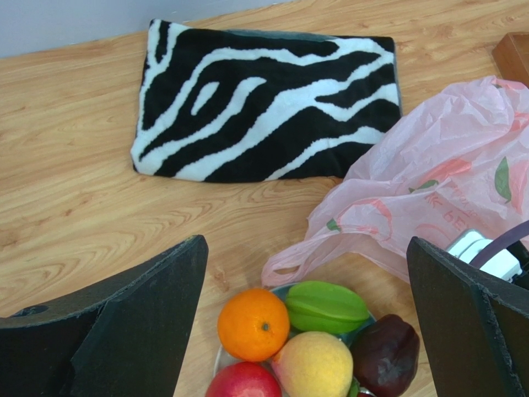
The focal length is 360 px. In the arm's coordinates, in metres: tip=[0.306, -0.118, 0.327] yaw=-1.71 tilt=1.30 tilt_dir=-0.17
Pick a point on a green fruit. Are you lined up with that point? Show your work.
Green fruit: pixel (324, 304)
Spot straight below the gripper: (276, 315)
Gap right in the image: about 0.053 m
Gap up in the image: about 0.016 m
Image right, in the arm's axes = (cos(yaw), sin(yaw)) = (cos(-1.71), sin(-1.71)) = (-0.139, -0.990)
Image up, in the arm's axes = (-sin(yaw), cos(yaw)) = (0.990, -0.139)
Move = gap right * image right + gap up * image up = 0.053 * (-0.139, -0.990) + 0.016 * (0.990, -0.139) = (0.008, -0.055) m
New position = tip + move = (0.306, -0.118) + (0.008, -0.055) = (0.314, -0.173) m
Distance to move = sqrt(0.008^2 + (-0.055)^2) = 0.056 m
Lined up (within 0.02 m)? 0.056 >= 0.02, so no
